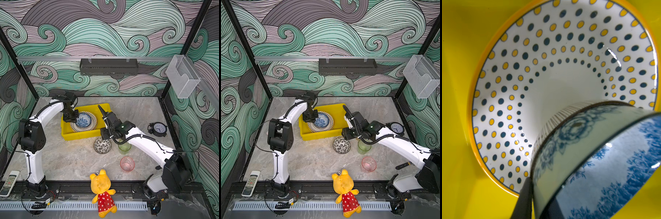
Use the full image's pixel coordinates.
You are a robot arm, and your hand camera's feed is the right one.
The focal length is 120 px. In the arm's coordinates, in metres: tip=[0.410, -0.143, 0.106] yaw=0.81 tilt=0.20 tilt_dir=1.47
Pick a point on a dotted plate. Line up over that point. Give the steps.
Dotted plate: pixel (552, 56)
Going straight down, the gripper lands at: (526, 138)
Offset right in the picture ≈ 0.028 m
Offset up in the picture ≈ 0.087 m
Picture right, in the arm's axes = (cos(yaw), sin(yaw)) = (cos(0.81), sin(0.81)) = (0.689, 0.724)
Picture up, in the arm's axes = (-sin(yaw), cos(yaw)) = (-0.724, 0.689)
Move = offset right × picture right + offset up × picture up = 0.028 × (0.689, 0.724) + 0.087 × (-0.724, 0.689) = (-0.044, 0.080) m
New position = tip + move = (0.410, -0.143) + (-0.044, 0.080) = (0.366, -0.063) m
Distance to move = √((-0.044)² + 0.080²) = 0.091 m
Lined up to begin with (within 0.02 m)? 0.091 ≥ 0.02, so no
